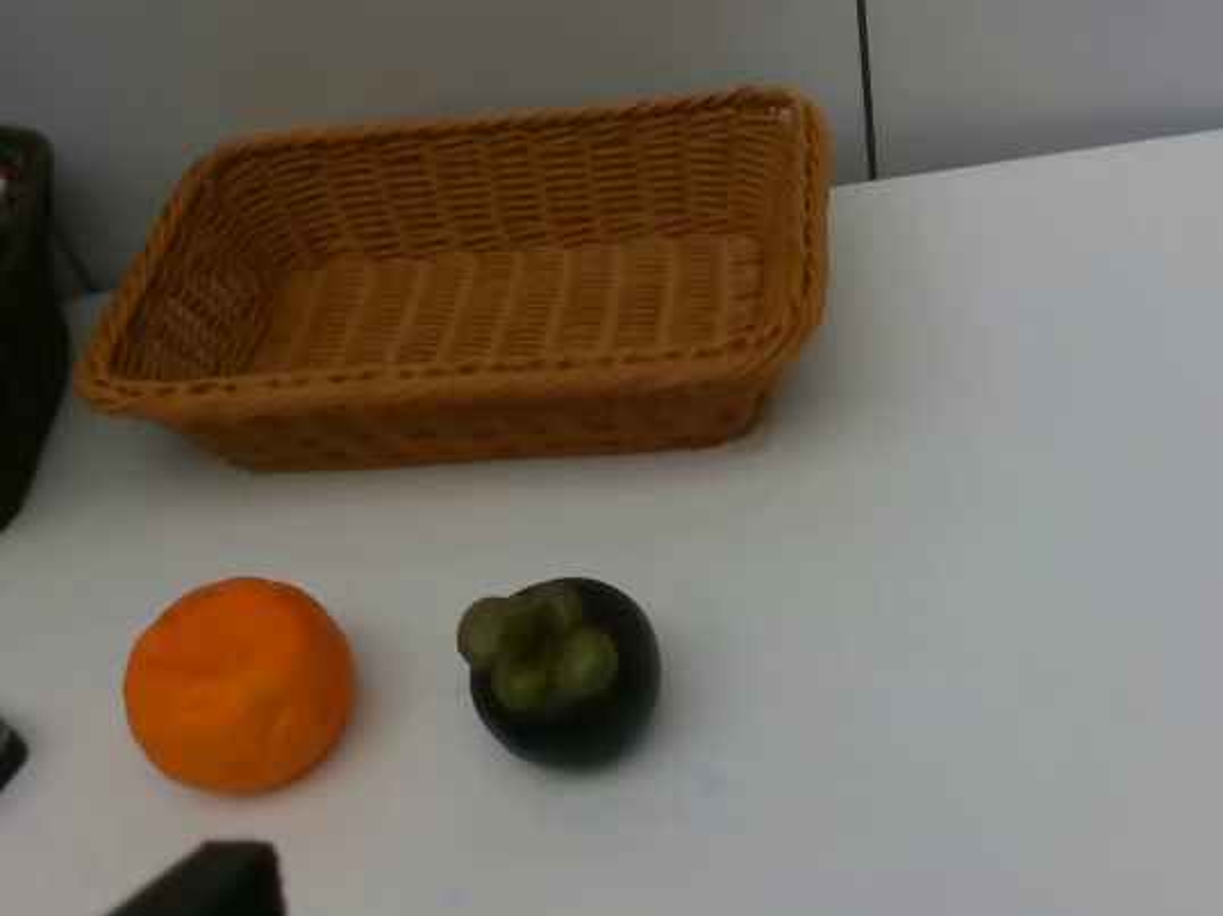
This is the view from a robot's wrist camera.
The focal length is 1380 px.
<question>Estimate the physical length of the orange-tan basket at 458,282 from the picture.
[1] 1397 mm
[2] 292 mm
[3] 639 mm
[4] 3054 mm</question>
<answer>2</answer>
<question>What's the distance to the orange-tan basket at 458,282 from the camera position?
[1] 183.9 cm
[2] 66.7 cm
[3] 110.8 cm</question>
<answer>2</answer>
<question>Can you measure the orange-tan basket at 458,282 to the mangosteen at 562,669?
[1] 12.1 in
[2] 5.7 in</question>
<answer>1</answer>
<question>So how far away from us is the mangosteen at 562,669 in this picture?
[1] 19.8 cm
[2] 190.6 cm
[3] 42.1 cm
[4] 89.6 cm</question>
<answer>3</answer>
